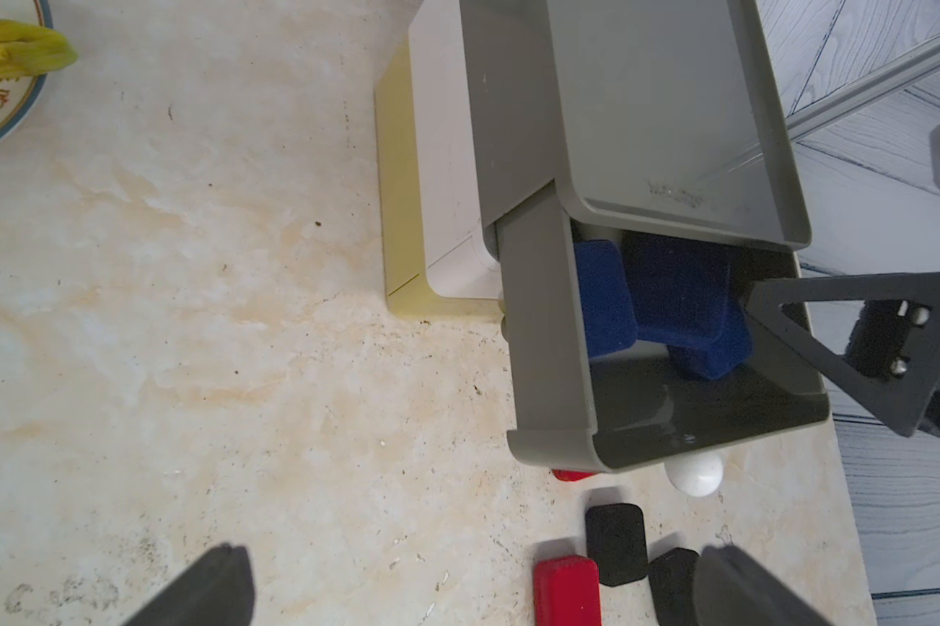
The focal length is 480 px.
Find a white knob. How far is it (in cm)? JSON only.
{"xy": [700, 483], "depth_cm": 25.0}
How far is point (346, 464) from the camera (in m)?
0.336
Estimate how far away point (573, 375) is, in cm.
20.1
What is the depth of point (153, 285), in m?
0.301
